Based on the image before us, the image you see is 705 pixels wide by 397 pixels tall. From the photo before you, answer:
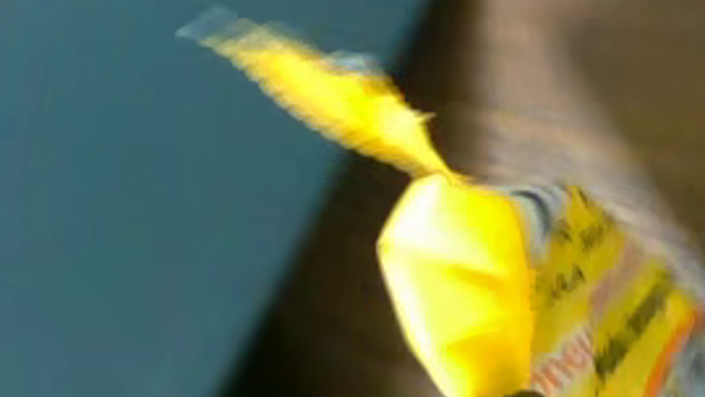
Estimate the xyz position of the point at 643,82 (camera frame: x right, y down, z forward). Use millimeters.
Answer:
(68, -27, 190)

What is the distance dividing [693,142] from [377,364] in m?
0.117

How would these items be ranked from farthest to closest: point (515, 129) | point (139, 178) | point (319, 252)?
point (319, 252) → point (139, 178) → point (515, 129)

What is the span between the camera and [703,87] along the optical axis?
180 millimetres

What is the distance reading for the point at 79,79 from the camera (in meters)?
0.281

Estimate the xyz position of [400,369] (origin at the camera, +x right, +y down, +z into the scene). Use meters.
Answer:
(0.015, 0.049, 0.249)

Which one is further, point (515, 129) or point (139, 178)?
point (139, 178)

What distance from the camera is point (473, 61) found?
22.3cm

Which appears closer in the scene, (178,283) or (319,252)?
(178,283)

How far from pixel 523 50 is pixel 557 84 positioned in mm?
13

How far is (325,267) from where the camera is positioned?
0.267 m

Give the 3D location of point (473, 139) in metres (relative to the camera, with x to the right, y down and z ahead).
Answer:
(0.033, -0.016, 0.225)

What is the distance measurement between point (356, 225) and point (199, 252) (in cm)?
5.3

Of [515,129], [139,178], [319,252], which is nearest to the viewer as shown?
[515,129]

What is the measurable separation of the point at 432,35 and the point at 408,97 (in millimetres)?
19

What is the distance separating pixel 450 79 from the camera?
0.749 feet

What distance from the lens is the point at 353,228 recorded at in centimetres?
25.8

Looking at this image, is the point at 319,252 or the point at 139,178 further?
the point at 319,252

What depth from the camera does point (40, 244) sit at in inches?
10.22

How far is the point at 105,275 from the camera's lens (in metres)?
0.239

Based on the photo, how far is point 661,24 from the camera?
186 millimetres

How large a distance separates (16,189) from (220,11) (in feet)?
0.278
